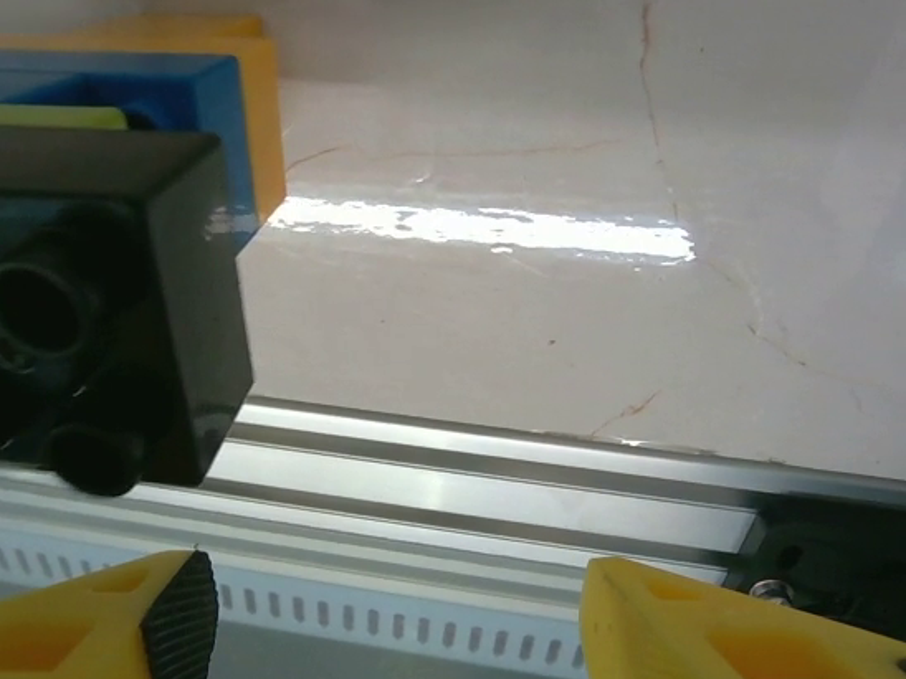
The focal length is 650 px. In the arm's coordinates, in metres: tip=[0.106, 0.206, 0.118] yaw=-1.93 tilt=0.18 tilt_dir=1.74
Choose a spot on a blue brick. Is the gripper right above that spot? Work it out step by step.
Blue brick: at (179, 93)
Where the gripper would land: (454, 270)
Gap right in the picture ≈ -0.036 m
Gap up in the picture ≈ 0.060 m
Picture right, in the arm's axes = (cos(yaw), sin(yaw)) = (cos(-1.93), sin(-1.93)) = (-0.352, -0.936)
Picture up, in the arm's axes = (-sin(yaw), cos(yaw)) = (0.936, -0.352)
Move = gap right · picture right + gap up · picture up = -0.036 · (-0.352, -0.936) + 0.060 · (0.936, -0.352) = (0.069, 0.013) m
New position = tip + move = (0.106, 0.206) + (0.069, 0.013) = (0.175, 0.219) m
Length of the move = √(0.069² + 0.013²) = 0.070 m
Lined up (within 0.02 m)? 0.070 ≥ 0.02, so no
